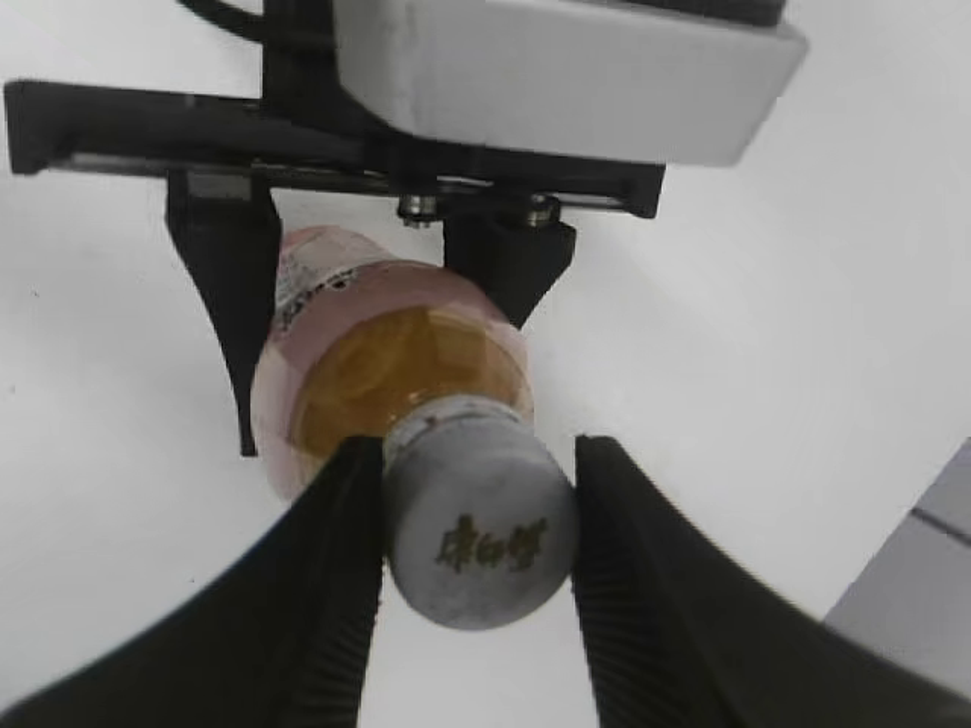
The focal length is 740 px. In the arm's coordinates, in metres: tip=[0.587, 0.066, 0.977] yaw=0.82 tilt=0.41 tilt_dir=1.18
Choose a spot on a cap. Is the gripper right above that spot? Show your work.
Cap: pixel (480, 501)
Where the gripper would land: (482, 492)
Offset right in the image ≈ -0.006 m
Offset up in the image ≈ 0.007 m
Image right, in the arm's axes = (cos(yaw), sin(yaw)) = (cos(0.82), sin(0.82)) = (0.682, 0.731)
Image up, in the arm's axes = (-sin(yaw), cos(yaw)) = (-0.731, 0.682)
Move = offset right * image right + offset up * image up = -0.006 * (0.682, 0.731) + 0.007 * (-0.731, 0.682) = (-0.009, 0.000) m
Target = tip + move = (0.587, 0.066) + (-0.009, 0.000) = (0.578, 0.066) m
Length of the move = sqrt((-0.009)^2 + 0.000^2) = 0.009 m
Lined up (within 0.02 m)? 0.009 < 0.02, so yes
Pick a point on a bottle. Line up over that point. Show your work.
Bottle: pixel (386, 348)
Where the gripper would land: (482, 492)
Offset right in the image ≈ -0.007 m
Offset up in the image ≈ 0.017 m
Image right, in the arm's axes = (cos(yaw), sin(yaw)) = (cos(0.82), sin(0.82)) = (0.682, 0.731)
Image up, in the arm's axes = (-sin(yaw), cos(yaw)) = (-0.731, 0.682)
Move = offset right * image right + offset up * image up = -0.007 * (0.682, 0.731) + 0.017 * (-0.731, 0.682) = (-0.017, 0.006) m
Target = tip + move = (0.587, 0.066) + (-0.017, 0.006) = (0.570, 0.072) m
Length of the move = sqrt((-0.017)^2 + 0.006^2) = 0.018 m
Lined up before the move (within 0.02 m)? 0.018 < 0.02, so yes
